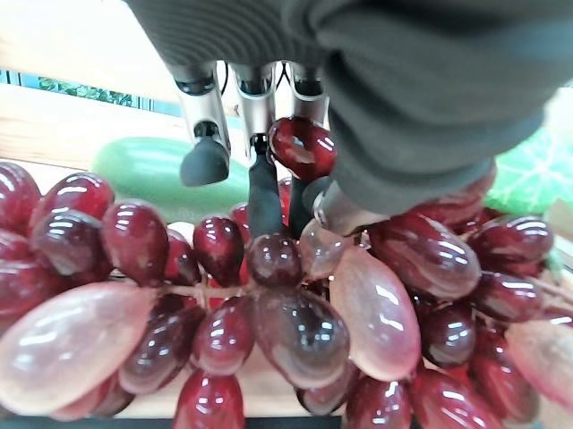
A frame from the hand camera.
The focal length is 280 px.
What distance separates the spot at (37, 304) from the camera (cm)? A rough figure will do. 9 centimetres
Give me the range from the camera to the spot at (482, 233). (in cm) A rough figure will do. 12 centimetres
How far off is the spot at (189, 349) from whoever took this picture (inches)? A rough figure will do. 4 inches
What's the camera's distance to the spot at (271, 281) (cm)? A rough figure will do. 9 centimetres
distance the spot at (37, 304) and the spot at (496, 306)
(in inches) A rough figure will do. 6 inches
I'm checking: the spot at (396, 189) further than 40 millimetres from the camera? yep
